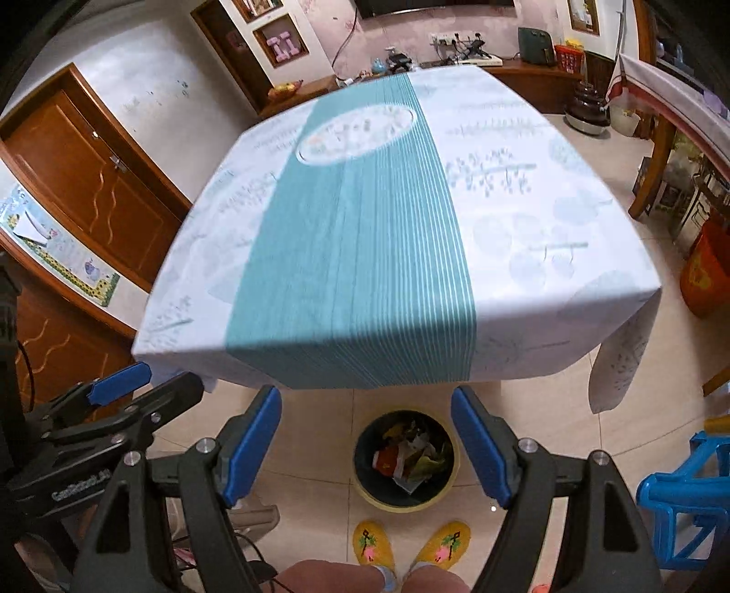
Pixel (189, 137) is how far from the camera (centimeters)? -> 176.1 centimeters.
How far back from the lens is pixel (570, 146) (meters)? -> 0.212 meters.
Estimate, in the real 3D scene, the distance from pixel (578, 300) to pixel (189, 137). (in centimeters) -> 284.3 centimeters.
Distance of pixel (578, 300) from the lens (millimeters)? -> 153 millimeters.
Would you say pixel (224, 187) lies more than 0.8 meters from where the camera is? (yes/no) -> No.
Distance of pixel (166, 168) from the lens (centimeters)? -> 159.9 centimeters.
